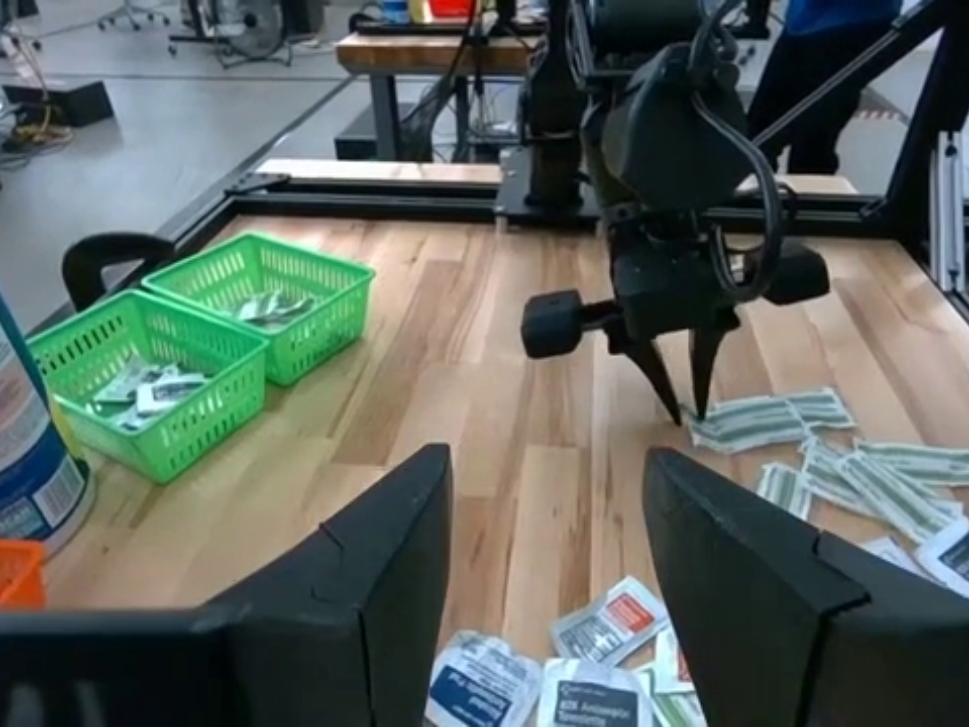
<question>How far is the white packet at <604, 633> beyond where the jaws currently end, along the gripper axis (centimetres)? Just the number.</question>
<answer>16.9</answer>
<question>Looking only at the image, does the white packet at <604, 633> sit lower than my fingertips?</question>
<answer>yes</answer>
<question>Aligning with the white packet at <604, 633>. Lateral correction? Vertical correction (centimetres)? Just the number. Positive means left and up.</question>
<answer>(-4.3, -18.2)</answer>
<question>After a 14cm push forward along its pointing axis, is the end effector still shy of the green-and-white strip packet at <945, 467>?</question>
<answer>yes</answer>
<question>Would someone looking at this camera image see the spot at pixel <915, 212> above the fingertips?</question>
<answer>yes</answer>
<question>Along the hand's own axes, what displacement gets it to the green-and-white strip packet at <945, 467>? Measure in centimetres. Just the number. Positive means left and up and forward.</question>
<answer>(-27.8, -14.6, 27.7)</answer>
